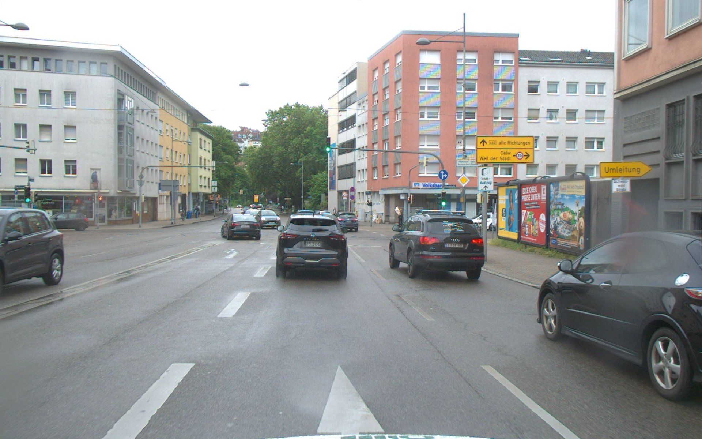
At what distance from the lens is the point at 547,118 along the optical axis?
206 feet

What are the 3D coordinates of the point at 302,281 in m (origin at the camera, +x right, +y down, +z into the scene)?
(-1.32, 1.52, 14.33)

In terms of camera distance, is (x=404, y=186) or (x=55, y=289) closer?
(x=55, y=289)

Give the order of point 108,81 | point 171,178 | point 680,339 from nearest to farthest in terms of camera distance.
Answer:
point 680,339 → point 108,81 → point 171,178

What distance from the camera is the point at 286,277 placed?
47.6ft

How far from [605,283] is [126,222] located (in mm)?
58226

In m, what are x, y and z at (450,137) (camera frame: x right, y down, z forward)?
(9.67, -7.78, 61.13)

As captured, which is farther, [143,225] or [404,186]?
[404,186]

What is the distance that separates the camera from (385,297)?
11740mm

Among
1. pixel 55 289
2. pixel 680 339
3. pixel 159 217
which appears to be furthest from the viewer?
pixel 159 217

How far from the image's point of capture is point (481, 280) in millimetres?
15853

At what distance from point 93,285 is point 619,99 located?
1579cm

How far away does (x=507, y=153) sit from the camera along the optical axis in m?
22.1

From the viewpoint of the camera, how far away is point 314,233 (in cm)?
1406

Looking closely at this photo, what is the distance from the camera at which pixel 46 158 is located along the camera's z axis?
174 ft

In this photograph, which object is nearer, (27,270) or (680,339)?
(680,339)

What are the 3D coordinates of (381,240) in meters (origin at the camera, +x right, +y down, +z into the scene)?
(1.56, 1.46, 36.67)

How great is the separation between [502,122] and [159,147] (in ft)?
131

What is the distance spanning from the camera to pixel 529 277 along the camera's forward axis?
1676 centimetres

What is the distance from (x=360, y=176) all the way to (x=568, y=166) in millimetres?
27057

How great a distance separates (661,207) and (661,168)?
1011 mm

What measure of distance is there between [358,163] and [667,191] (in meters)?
62.7

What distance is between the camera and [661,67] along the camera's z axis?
16.0m
